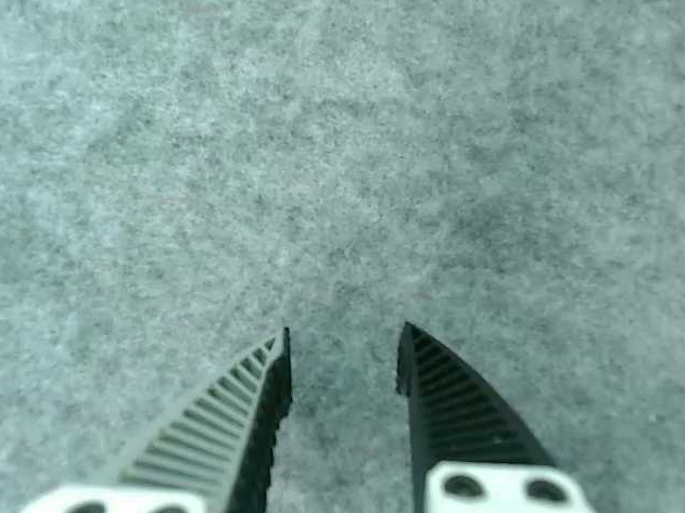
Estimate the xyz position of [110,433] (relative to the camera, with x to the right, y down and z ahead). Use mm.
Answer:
(-73, 56, 156)

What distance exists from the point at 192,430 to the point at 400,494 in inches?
3.95

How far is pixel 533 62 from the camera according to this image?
15.2 cm

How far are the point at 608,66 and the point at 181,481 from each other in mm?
160

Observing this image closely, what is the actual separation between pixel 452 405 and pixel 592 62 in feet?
0.396

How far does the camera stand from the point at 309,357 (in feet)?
0.516

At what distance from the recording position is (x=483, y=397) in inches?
3.57

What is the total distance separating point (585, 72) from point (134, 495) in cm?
16.1

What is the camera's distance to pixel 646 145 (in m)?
0.155

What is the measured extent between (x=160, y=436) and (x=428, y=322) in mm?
94

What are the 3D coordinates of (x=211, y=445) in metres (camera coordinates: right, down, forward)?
(-0.023, 0.033, 0.086)

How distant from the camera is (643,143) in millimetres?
155

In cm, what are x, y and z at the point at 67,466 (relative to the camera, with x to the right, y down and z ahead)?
(-8.7, 6.6, 15.5)

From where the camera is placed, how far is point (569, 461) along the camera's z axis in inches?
6.32

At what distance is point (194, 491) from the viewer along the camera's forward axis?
76 mm

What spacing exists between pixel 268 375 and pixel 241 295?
0.177ft

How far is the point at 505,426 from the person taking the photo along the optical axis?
0.083 meters

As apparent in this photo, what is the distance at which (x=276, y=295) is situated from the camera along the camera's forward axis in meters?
0.156
